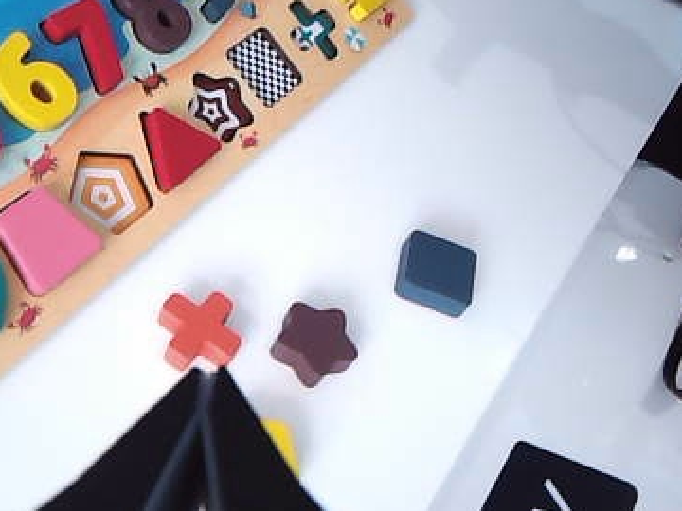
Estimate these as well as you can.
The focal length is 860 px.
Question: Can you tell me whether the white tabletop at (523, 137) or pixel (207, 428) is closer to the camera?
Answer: pixel (207, 428)

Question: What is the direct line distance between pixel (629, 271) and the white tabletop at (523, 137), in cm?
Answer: 10.1

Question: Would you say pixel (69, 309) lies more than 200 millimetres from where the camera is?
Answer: Yes.

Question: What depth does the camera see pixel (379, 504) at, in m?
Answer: 0.353

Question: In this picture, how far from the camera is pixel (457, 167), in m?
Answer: 0.468

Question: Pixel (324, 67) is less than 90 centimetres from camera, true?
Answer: Yes.

